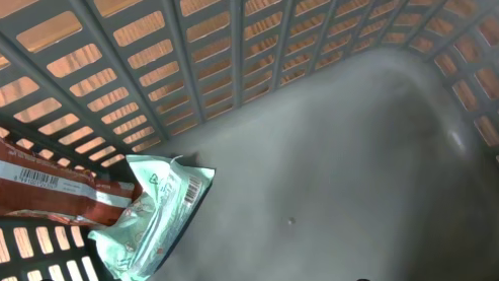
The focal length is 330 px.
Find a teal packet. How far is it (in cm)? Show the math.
Location: (135, 241)
Endpoints: (108, 268), (175, 159)
Apparent size = sqrt((175 - 108)^2 + (268 - 159)^2) = 128 px
True size ≈ 10.5 cm
Distance = focal length * true size / apparent size = 330 * 10.5 / 128 = 27.1 cm
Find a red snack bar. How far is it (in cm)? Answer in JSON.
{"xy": [11, 184], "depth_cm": 18.9}
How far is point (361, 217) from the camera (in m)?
0.297
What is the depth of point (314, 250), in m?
0.298
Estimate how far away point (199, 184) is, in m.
0.295
